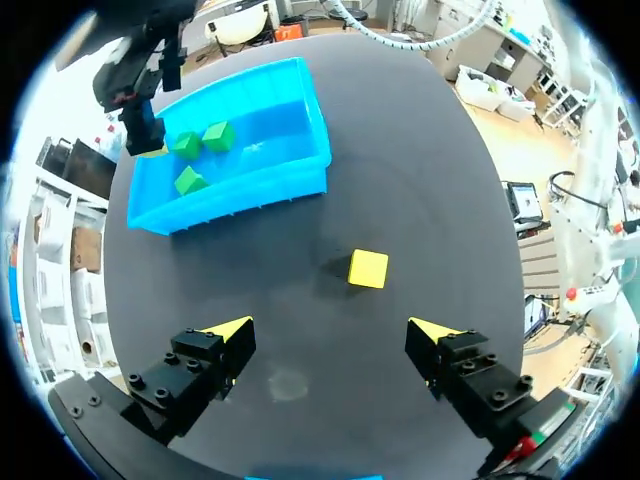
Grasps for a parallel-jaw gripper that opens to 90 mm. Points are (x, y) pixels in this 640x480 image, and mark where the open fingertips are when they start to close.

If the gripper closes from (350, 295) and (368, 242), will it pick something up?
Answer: Yes

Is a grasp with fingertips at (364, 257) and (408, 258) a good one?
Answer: No

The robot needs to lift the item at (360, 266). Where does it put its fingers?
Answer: [[338, 265], [390, 274]]

